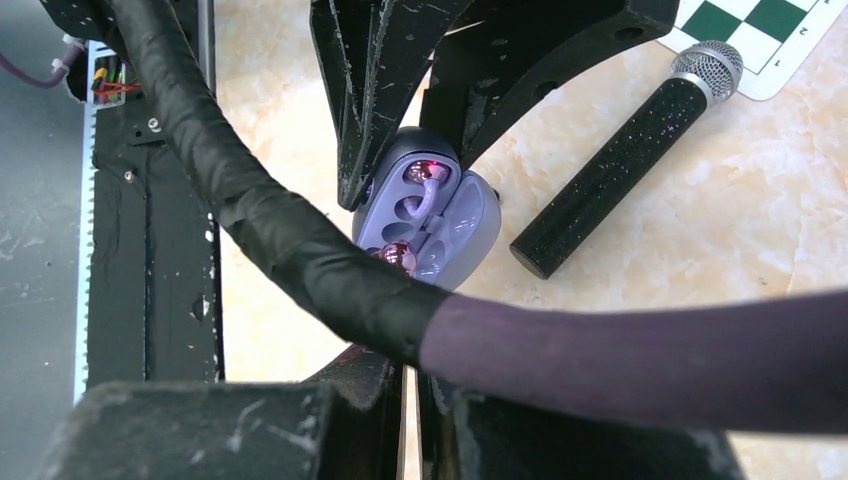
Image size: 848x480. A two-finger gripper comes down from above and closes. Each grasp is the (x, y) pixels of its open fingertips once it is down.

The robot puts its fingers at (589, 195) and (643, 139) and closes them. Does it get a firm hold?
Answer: No

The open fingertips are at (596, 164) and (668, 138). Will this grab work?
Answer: No

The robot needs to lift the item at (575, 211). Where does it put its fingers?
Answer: [[587, 144], [648, 190]]

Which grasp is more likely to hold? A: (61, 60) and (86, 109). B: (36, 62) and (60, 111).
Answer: B

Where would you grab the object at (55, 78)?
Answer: [[24, 100], [79, 67]]

